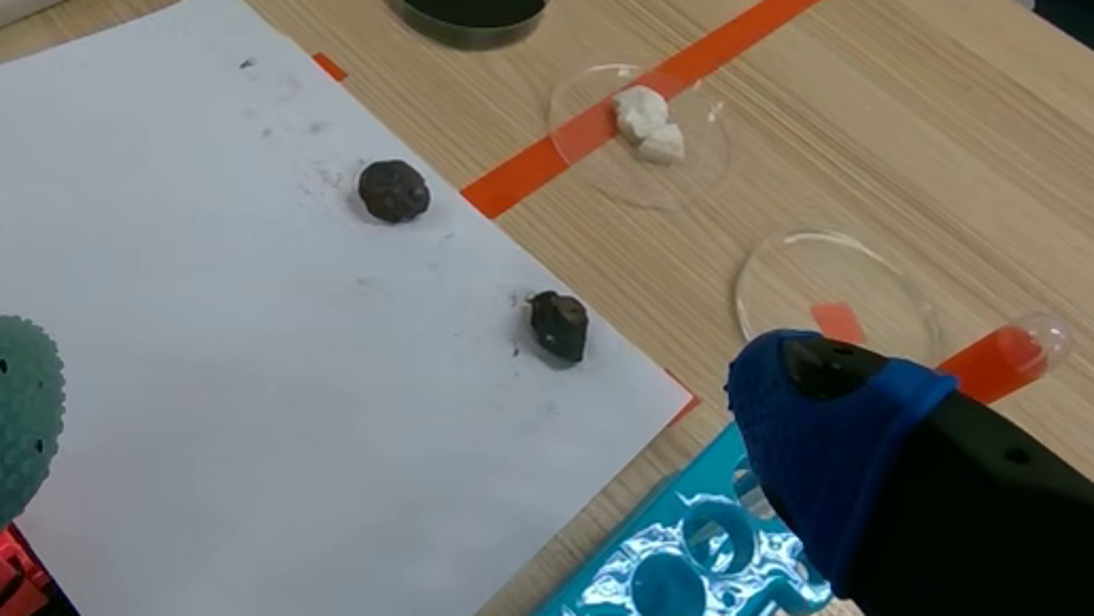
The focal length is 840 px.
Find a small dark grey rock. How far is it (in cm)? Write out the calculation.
Pixel: (394, 192)
Opposite edges: (376, 163), (410, 219)
Span in pixels = sqrt((410 - 376)^2 + (219 - 163)^2) = 66 px
Physical span: about 2.7 cm
Distance = focal length * physical span / span in pixels = 840 * 2.7 / 66 = 34.4 cm
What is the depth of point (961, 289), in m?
0.39
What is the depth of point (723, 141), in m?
0.41
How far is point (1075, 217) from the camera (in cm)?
42.7
